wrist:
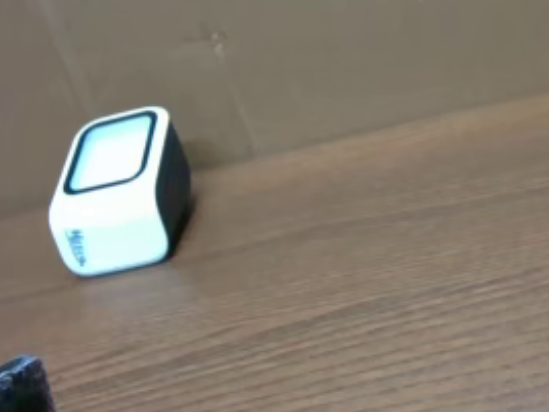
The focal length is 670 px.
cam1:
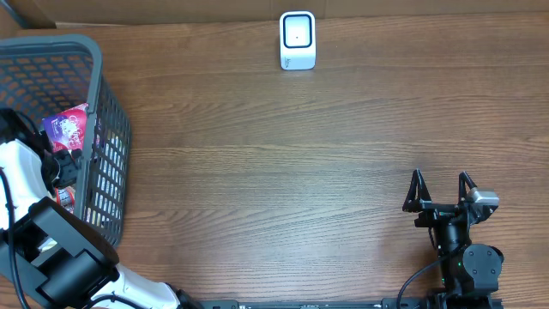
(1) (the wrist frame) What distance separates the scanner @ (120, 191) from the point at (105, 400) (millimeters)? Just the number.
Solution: 169
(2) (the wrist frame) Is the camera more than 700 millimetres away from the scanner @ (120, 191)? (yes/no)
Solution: no
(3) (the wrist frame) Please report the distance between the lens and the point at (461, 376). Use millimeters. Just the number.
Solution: 338
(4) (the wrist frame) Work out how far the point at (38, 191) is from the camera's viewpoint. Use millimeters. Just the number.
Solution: 742
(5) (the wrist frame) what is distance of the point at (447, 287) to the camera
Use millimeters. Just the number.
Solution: 401
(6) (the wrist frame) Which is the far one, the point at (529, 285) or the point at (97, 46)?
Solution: point at (97, 46)
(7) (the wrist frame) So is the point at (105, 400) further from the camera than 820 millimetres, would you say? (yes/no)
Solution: no
